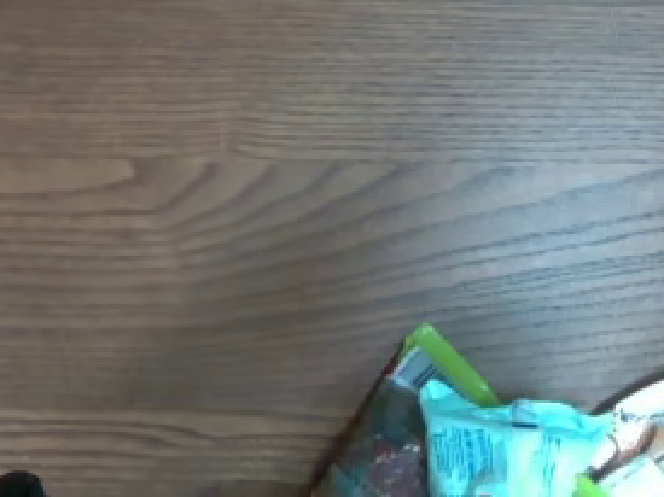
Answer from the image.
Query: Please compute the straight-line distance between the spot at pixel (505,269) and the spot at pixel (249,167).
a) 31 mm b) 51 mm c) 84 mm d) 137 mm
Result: d
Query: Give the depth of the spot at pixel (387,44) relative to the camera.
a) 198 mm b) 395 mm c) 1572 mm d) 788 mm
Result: b
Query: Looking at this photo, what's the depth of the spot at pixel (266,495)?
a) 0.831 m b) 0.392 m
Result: b
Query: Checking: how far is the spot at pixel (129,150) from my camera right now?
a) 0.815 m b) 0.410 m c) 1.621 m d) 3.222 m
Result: b
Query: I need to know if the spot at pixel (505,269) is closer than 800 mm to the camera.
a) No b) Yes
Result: b
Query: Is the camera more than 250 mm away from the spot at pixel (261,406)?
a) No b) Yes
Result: b
